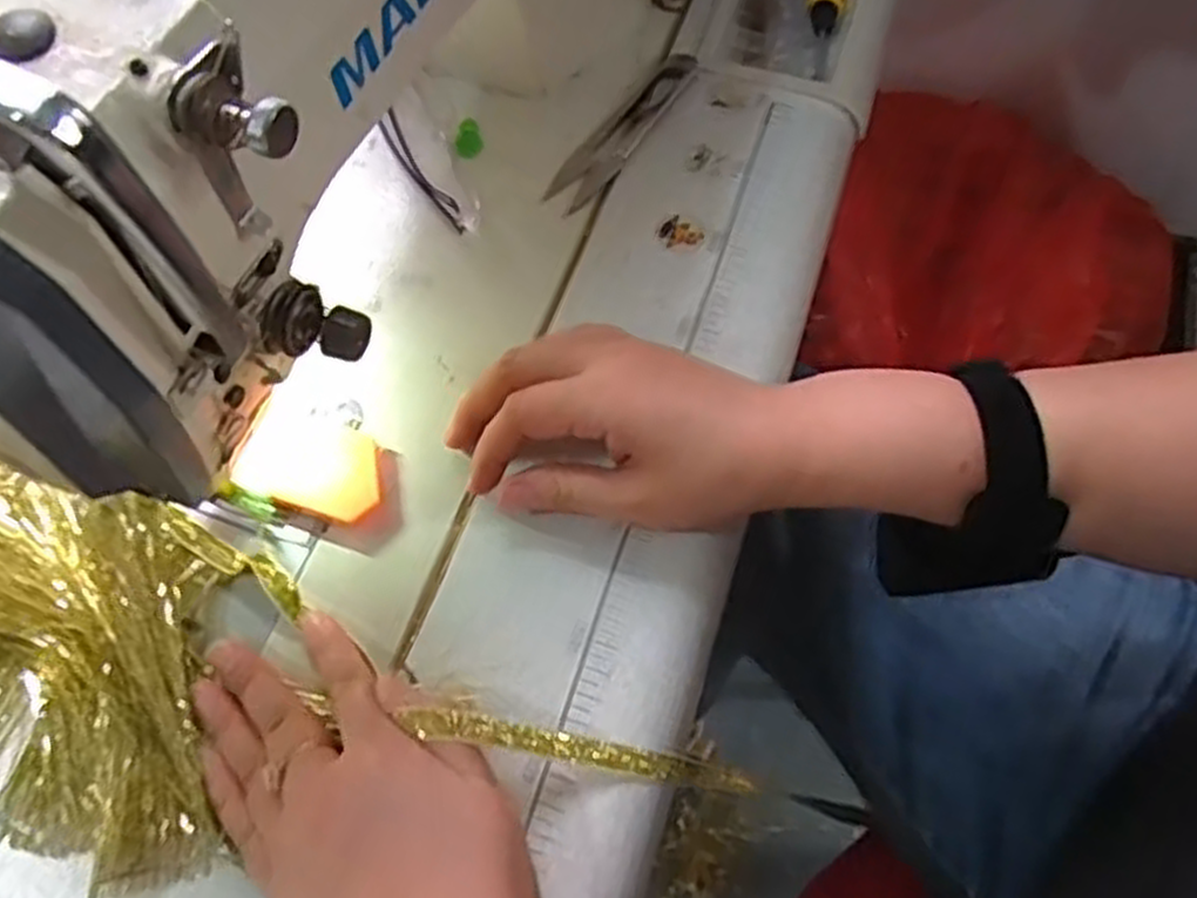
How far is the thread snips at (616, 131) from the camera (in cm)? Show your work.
Edge pixels: (546, 201), (691, 56)
Actual size ≈ 10.8 cm
Size in the image = sqrt((691 - 546)^2 + (201 - 56)^2) = 205 px
Focal length ≈ 930 px
Distance = focal length * actual size / size in the image = 930 * 10.8 / 205 = 49.0 cm
